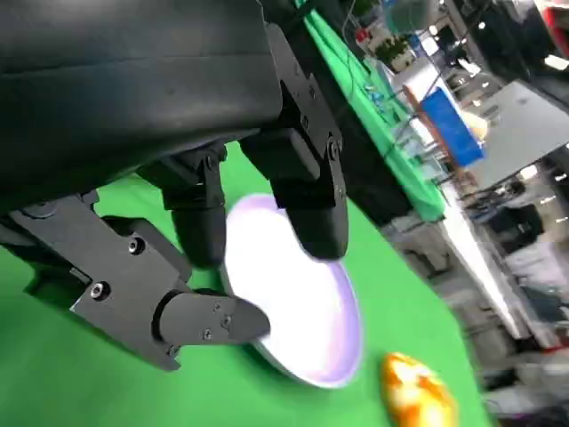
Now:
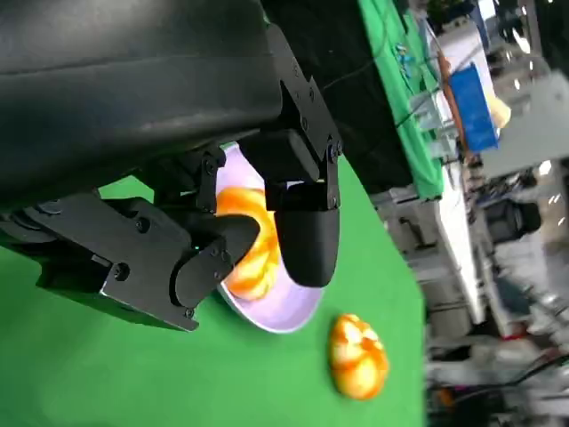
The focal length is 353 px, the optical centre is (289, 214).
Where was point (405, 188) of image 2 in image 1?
[406, 215]
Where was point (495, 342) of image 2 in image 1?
[539, 357]
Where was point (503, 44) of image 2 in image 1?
[454, 70]
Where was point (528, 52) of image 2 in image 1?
[478, 74]
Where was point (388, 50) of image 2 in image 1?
[358, 91]
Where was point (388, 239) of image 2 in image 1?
[406, 267]
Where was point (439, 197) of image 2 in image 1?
[442, 217]
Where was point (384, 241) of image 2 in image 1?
[403, 269]
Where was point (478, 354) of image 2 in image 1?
[527, 374]
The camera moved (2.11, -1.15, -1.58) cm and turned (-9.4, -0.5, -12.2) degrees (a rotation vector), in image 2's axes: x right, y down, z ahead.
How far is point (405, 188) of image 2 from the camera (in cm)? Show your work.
Match in image 1: (406, 215)
Lens distortion: small
Without the rotation = (406, 215) rotated by (9.4, 0.5, 12.2) degrees = (414, 182)
Shift in x = 414 - 405 = 9 px, too small to triangulate
Depth by eye ≈ 101.7 cm
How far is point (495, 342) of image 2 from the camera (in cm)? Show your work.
Match in image 1: (539, 357)
Lens distortion: small
Without the rotation = (539, 357) rotated by (9.4, 0.5, 12.2) degrees = (500, 340)
Shift in x = 500 - 495 = 5 px, too small to triangulate
Depth by eye ≈ 212.7 cm
